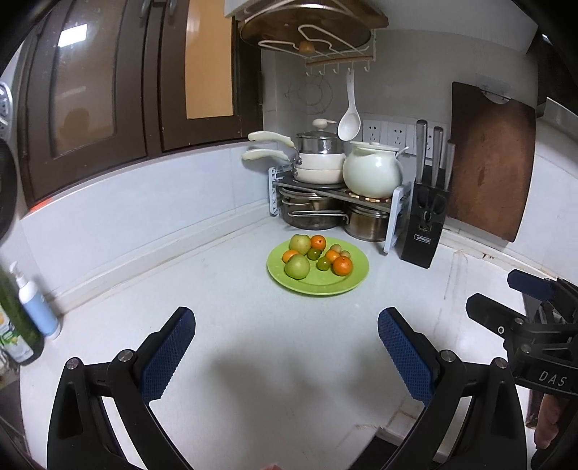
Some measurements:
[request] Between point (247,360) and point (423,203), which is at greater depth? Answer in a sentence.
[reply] Point (423,203) lies farther out.
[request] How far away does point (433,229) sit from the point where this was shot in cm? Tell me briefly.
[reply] Approximately 43.4cm.
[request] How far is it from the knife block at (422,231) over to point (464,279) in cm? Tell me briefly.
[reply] Straight line: 17.2cm.
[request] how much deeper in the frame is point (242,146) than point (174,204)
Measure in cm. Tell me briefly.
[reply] About 9.1cm further away.
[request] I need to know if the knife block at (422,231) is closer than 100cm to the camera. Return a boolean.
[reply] true
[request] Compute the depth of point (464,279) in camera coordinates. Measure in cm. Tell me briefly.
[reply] Around 41.8cm.
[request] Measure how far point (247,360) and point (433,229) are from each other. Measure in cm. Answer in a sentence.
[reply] I'd say 47.1cm.
